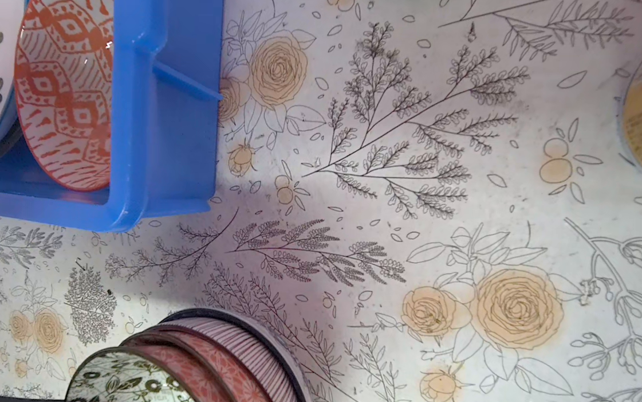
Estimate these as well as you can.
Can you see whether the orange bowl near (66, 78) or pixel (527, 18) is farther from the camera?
orange bowl near (66, 78)
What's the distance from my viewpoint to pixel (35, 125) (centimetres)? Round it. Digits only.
23
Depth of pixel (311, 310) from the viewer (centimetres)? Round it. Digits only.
24
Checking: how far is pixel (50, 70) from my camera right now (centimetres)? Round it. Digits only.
24
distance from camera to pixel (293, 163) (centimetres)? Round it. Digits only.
24
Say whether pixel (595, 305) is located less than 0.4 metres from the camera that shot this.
yes
